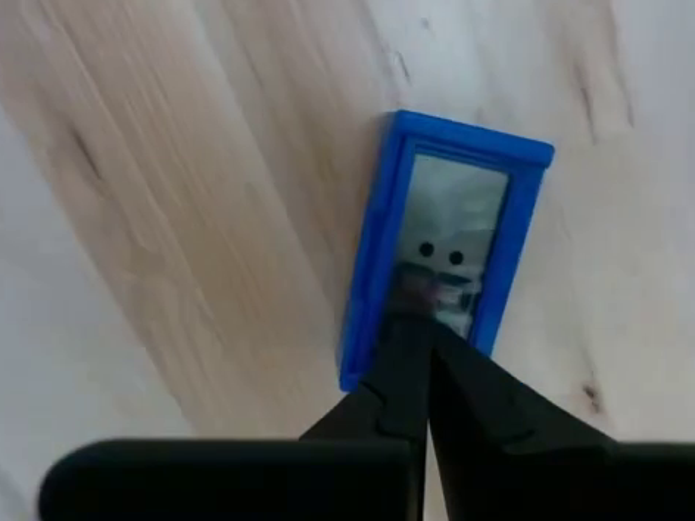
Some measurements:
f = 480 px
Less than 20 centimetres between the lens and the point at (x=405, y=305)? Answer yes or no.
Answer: yes
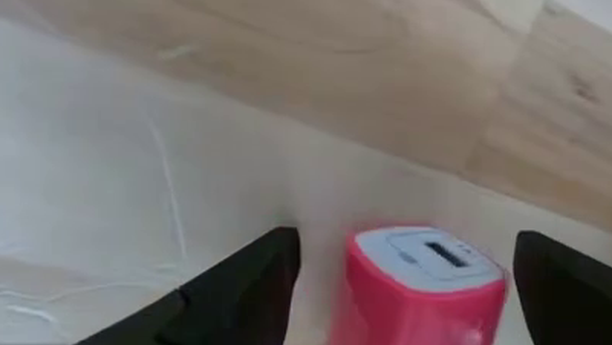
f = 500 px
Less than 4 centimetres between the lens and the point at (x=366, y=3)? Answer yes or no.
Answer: no
